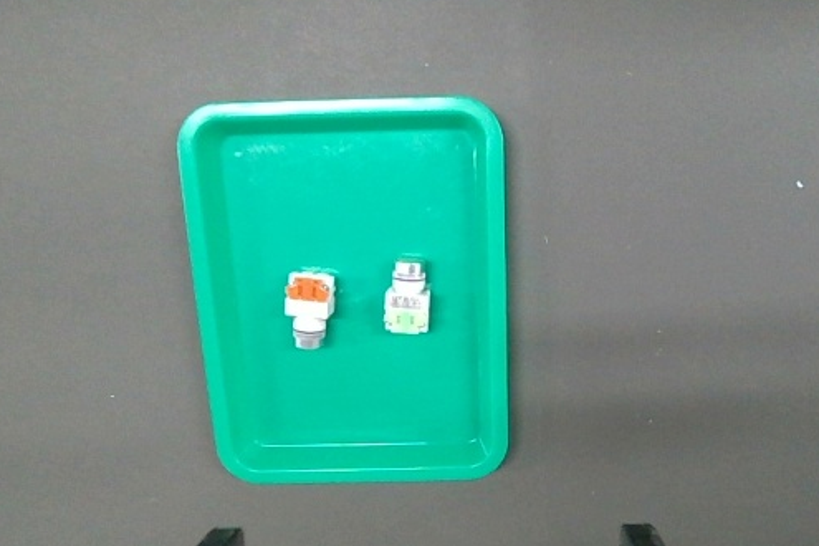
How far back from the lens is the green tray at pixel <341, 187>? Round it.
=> 0.55 m
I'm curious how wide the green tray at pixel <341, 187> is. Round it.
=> 0.26 m
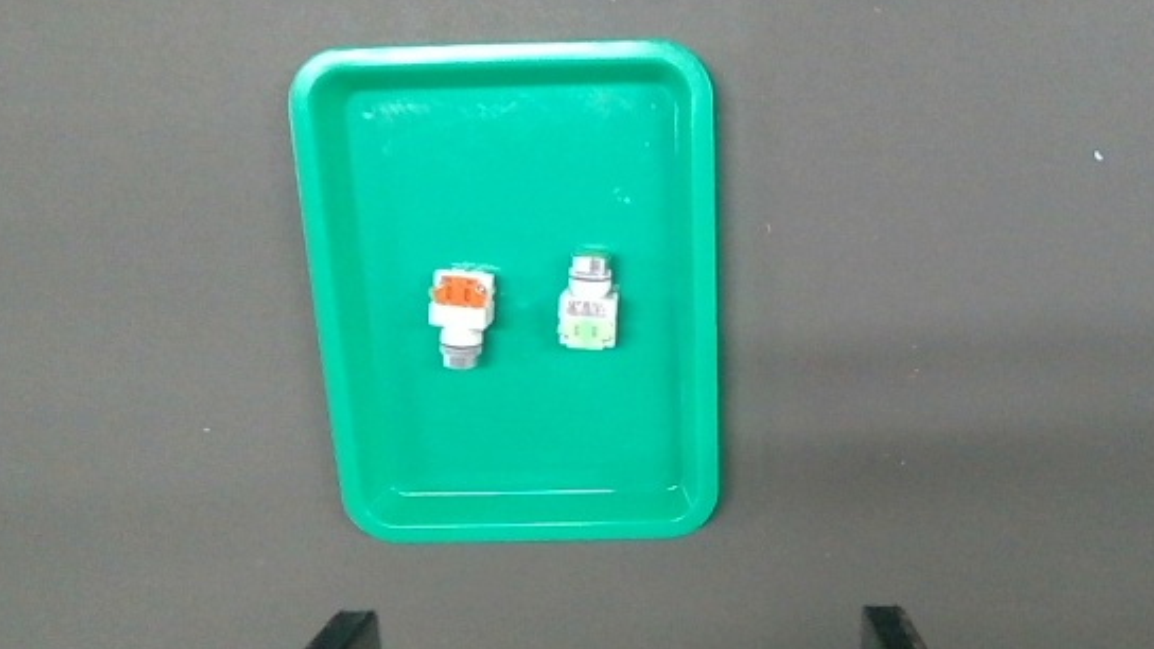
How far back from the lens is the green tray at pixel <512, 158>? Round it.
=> 0.54 m
